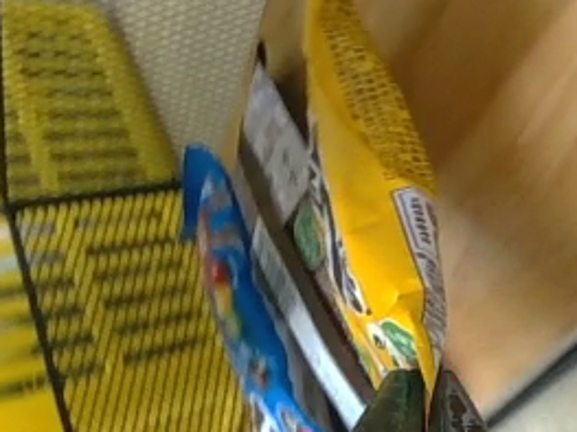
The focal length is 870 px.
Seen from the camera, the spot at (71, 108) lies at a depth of 45 cm.
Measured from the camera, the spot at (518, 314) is 19 cm away.
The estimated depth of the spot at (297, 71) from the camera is 26 cm.
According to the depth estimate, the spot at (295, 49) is 27 cm from the camera.
